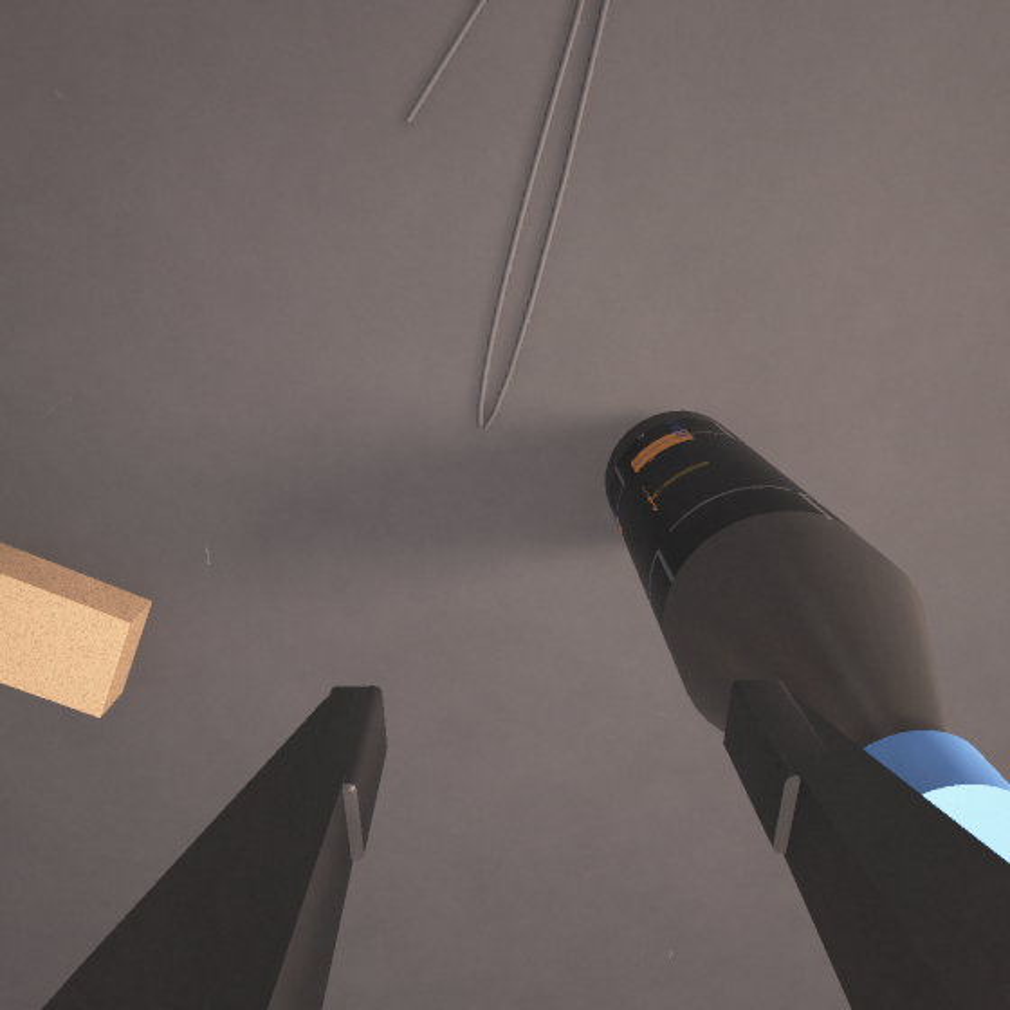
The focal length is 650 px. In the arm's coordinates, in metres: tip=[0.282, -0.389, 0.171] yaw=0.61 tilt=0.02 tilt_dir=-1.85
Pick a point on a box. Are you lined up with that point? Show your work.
Box: at (65, 632)
Spot straight below the gripper: (525, 432)
Error right in the picture ~ -0.215 m
Error up in the picture ~ -0.090 m
Picture right, in the arm's axes = (cos(yaw), sin(yaw)) = (cos(0.61), sin(0.61)) = (0.820, 0.573)
Picture up, in the arm's axes = (-sin(yaw), cos(yaw)) = (-0.573, 0.820)
Move = error right * picture right + error up * picture up = -0.215 * (0.820, 0.573) + (-0.090) * (-0.573, 0.820) = (-0.125, -0.197) m
Target = tip + move = (0.282, -0.389) + (-0.125, -0.197) = (0.157, -0.586) m
Length of the move = sqrt((-0.125)**2 + (-0.197)**2) = 0.233 m
Lined up (within 0.02 m)? 0.233 >= 0.02, so no
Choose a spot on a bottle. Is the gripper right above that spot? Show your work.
Bottle: at (790, 606)
Spot straight below the gripper: (525, 432)
Error right in the picture ~ 0.056 m
Error up in the picture ~ 0.000 m
Picture right, in the arm's axes = (cos(yaw), sin(yaw)) = (cos(0.61), sin(0.61)) = (0.820, 0.573)
Picture up, in the arm's axes = (-sin(yaw), cos(yaw)) = (-0.573, 0.820)
Move = error right * picture right + error up * picture up = 0.056 * (0.820, 0.573) + 0.000 * (-0.573, 0.820) = (0.046, 0.032) m
Target = tip + move = (0.282, -0.389) + (0.046, 0.032) = (0.328, -0.357) m
Length of the move = sqrt(0.046**2 + 0.032**2) = 0.056 m
Lined up (within 0.02 m)? 0.056 >= 0.02, so no
